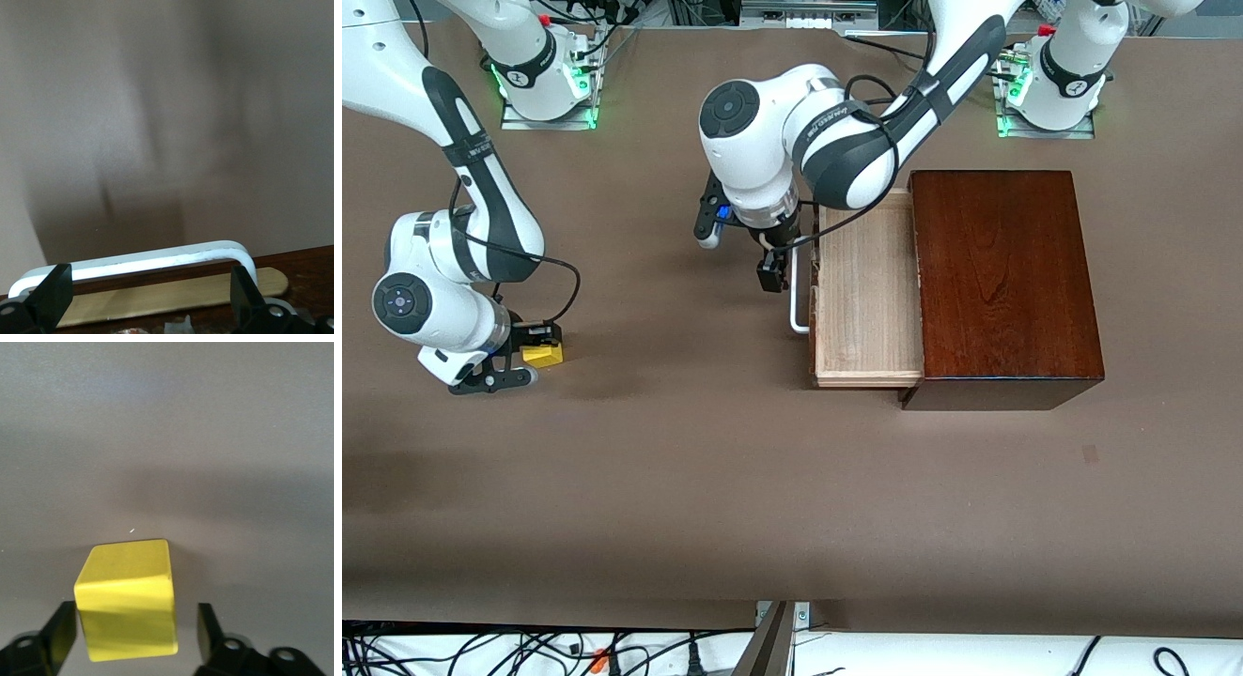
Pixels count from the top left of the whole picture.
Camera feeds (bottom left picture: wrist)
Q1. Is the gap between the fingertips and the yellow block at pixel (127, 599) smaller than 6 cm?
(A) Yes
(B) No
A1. (A)

